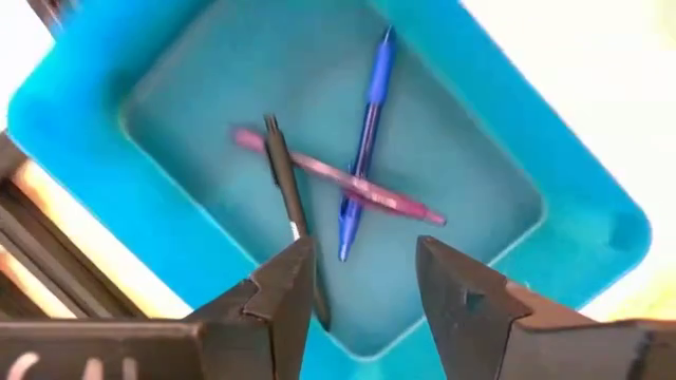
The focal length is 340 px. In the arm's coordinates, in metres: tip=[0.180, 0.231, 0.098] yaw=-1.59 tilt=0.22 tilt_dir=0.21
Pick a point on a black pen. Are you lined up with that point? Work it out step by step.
Black pen: pixel (276, 144)
Where the gripper would land: (366, 202)
Offset right in the image ≈ -0.054 m
Offset up in the image ≈ 0.036 m
Image right, in the arm's axes = (cos(yaw), sin(yaw)) = (cos(-1.59), sin(-1.59)) = (-0.019, -1.000)
Image up, in the arm's axes = (-sin(yaw), cos(yaw)) = (1.000, -0.019)
Move = offset right * image right + offset up * image up = -0.054 * (-0.019, -1.000) + 0.036 * (1.000, -0.019) = (0.037, 0.053) m
Goal = tip + move = (0.180, 0.231) + (0.037, 0.053) = (0.217, 0.284) m
Distance to move = sqrt(0.037^2 + 0.053^2) = 0.065 m
Lined up (within 0.02 m)? 0.065 >= 0.02, so no
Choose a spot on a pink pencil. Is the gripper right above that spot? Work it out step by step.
Pink pencil: pixel (376, 196)
Where the gripper would land: (366, 202)
Offset right in the image ≈ 0.006 m
Offset up in the image ≈ 0.003 m
Image right, in the arm's axes = (cos(yaw), sin(yaw)) = (cos(-1.59), sin(-1.59)) = (-0.019, -1.000)
Image up, in the arm's axes = (-sin(yaw), cos(yaw)) = (1.000, -0.019)
Move = offset right * image right + offset up * image up = 0.006 * (-0.019, -1.000) + 0.003 * (1.000, -0.019) = (0.003, -0.006) m
Goal = tip + move = (0.180, 0.231) + (0.003, -0.006) = (0.183, 0.225) m
Distance to move = sqrt(0.003^2 + (-0.006)^2) = 0.007 m
Lined up (within 0.02 m)? 0.007 < 0.02, so yes
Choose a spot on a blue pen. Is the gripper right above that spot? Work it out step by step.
Blue pen: pixel (351, 207)
Where the gripper would land: (366, 202)
Offset right in the image ≈ -0.009 m
Offset up in the image ≈ -0.003 m
Image right, in the arm's axes = (cos(yaw), sin(yaw)) = (cos(-1.59), sin(-1.59)) = (-0.019, -1.000)
Image up, in the arm's axes = (-sin(yaw), cos(yaw)) = (1.000, -0.019)
Move = offset right * image right + offset up * image up = -0.009 * (-0.019, -1.000) + (-0.003) * (1.000, -0.019) = (-0.003, 0.009) m
Goal = tip + move = (0.180, 0.231) + (-0.003, 0.009) = (0.177, 0.240) m
Distance to move = sqrt((-0.003)^2 + 0.009^2) = 0.009 m
Lined up (within 0.02 m)? 0.009 < 0.02, so yes
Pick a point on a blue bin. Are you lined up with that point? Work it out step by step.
Blue bin: pixel (161, 72)
Where the gripper would land: (366, 202)
Offset right in the image ≈ -0.126 m
Offset up in the image ≈ 0.081 m
Image right, in the arm's axes = (cos(yaw), sin(yaw)) = (cos(-1.59), sin(-1.59)) = (-0.019, -1.000)
Image up, in the arm's axes = (-sin(yaw), cos(yaw)) = (1.000, -0.019)
Move = offset right * image right + offset up * image up = -0.126 * (-0.019, -1.000) + 0.081 * (1.000, -0.019) = (0.083, 0.124) m
Goal = tip + move = (0.180, 0.231) + (0.083, 0.124) = (0.263, 0.355) m
Distance to move = sqrt(0.083^2 + 0.124^2) = 0.149 m
Lined up (within 0.02 m)? 0.149 >= 0.02, so no
